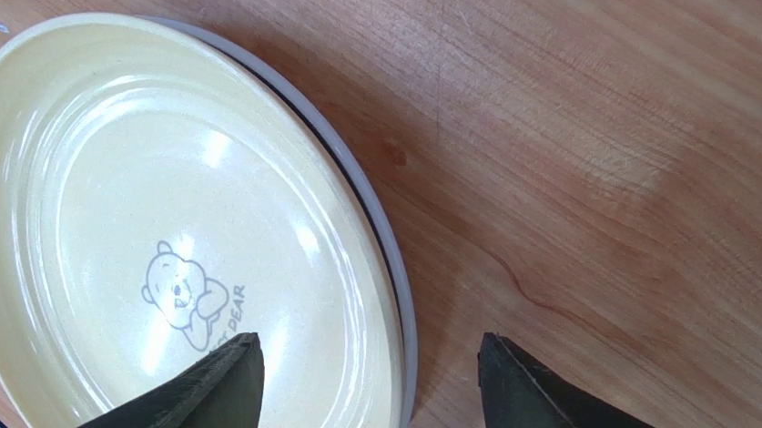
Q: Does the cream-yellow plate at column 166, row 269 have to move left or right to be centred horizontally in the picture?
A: right
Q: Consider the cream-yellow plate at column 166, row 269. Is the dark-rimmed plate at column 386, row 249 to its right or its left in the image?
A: right
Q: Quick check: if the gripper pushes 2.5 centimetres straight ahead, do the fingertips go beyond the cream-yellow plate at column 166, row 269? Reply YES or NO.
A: NO
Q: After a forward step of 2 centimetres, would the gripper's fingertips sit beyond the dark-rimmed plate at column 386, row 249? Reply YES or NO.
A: NO
